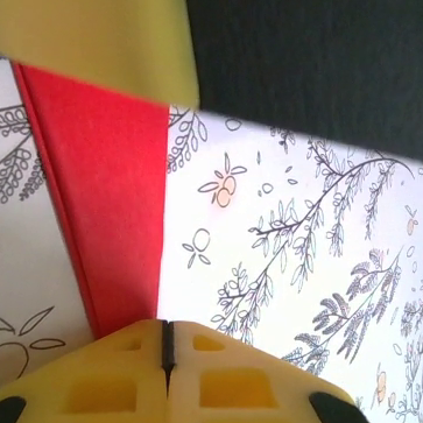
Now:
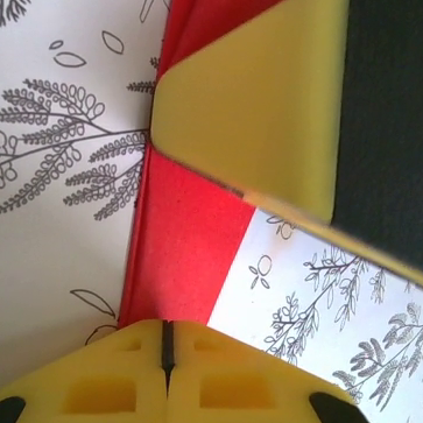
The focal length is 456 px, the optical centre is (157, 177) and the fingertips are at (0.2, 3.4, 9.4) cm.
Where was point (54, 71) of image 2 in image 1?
out of view
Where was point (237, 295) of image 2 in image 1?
[173, 277]
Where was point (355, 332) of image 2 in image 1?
[316, 291]
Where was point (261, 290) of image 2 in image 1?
[201, 268]
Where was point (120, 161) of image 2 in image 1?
out of view
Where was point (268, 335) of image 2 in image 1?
[215, 313]
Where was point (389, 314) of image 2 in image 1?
[351, 265]
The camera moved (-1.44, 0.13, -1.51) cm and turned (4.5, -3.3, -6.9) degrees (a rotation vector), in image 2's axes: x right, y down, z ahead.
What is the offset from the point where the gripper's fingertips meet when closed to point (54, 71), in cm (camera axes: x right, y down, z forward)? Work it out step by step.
Same point in image 1: out of view, so can't triangulate
Estimated depth ~ 7.9 cm
Right of the camera = (x - centre x) * depth / focal length = (54 - 157) * 7.9 / 456 = -1.8 cm
Down from the camera = (y - centre y) * depth / focal length = (71 - 177) * 7.9 / 456 = -1.8 cm
Offset = (right, down, depth) - fingertips = (-1.8, -1.8, 7.9) - (0.2, 3.4, 9.4) = (-2.0, -5.2, -1.5) cm
Between the fingers? no
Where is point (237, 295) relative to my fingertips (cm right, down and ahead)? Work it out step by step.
Same point in image 1: (173, 277)
Lens distortion: small
Corrected for the turn = (173, 277) rotated by (-4.5, 3.3, 6.9) degrees = (185, 318)
Disparity in x = 185 - 237 = -52 px
Pixels from centre = 185 - 157 = 28 px
Depth = (focal length * move right - pixels from centre * move ahead) / disparity = (456 * (-1.44) - 28 * (-1.51)) / (-52) = (-656.64 - (-42.28)) / (-52) = -614.36 / (-52) = 11.8 cm
Right of the camera = (x - centre x) * depth / focal length = (237 - 157) * 11.8 / 456 = 2.1 cm
Down from the camera = (y - centre y) * depth / focal length = (295 - 177) * 11.8 / 456 = 3.1 cm
Offset = (right, down, depth) - fingertips = (2.1, 3.1, 11.8) - (0.2, 3.4, 9.4) = (1.9, -0.3, 2.4) cm
Between the fingers? no
